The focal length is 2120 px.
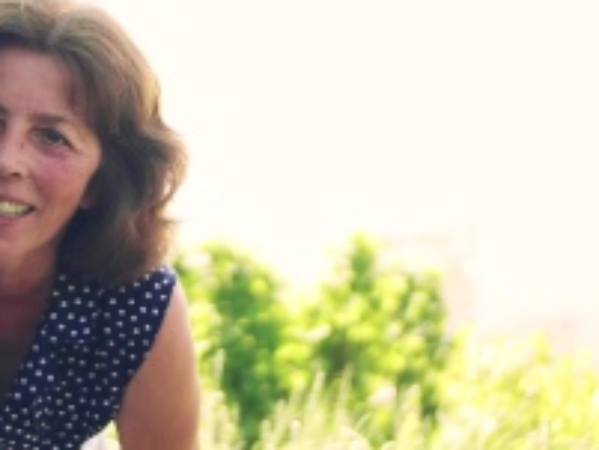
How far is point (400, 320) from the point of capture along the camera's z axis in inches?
296

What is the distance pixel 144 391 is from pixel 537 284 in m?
5.52

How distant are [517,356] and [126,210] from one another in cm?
412

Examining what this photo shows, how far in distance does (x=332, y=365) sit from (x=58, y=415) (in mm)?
4009

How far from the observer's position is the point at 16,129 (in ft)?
10.4

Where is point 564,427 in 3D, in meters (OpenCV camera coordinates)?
(0.80, 0.62, 6.53)

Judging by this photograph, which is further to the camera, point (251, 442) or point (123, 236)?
point (251, 442)

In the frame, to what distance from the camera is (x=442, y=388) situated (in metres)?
7.28

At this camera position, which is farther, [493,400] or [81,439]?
[493,400]

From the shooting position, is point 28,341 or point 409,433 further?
point 409,433

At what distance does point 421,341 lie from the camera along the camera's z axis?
745 cm

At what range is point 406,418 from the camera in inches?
269

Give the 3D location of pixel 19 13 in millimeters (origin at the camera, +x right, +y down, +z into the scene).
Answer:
(-432, -328, 3255)

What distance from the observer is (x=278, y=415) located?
21.3ft

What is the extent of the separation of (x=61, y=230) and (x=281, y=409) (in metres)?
3.17

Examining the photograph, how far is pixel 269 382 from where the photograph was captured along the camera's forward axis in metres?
7.28

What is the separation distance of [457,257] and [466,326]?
1360 millimetres

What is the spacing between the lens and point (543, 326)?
8.77 m

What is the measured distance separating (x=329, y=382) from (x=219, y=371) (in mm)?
826

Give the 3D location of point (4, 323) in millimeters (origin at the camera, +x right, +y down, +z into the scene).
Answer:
(-479, 160, 3425)

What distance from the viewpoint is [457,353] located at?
759 cm
